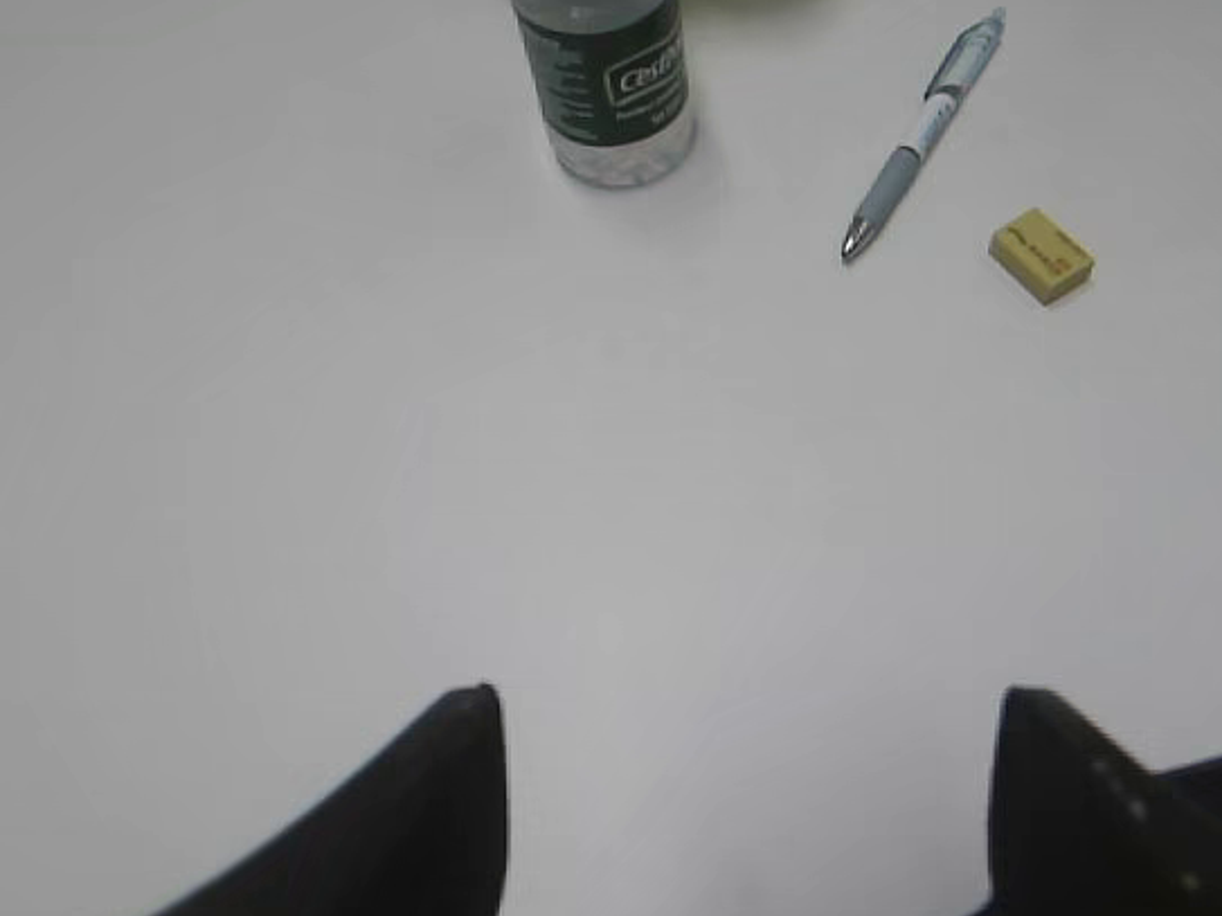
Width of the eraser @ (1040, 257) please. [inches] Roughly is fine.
Approx. 1 inch
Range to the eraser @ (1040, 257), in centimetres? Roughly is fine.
Approx. 40 centimetres
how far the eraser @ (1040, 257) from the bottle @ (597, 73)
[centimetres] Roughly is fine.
Approx. 17 centimetres
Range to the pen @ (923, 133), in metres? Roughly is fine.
Approx. 0.43 metres
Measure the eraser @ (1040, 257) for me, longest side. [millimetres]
Approx. 34 millimetres
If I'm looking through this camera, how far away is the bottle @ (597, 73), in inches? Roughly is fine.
Approx. 15 inches
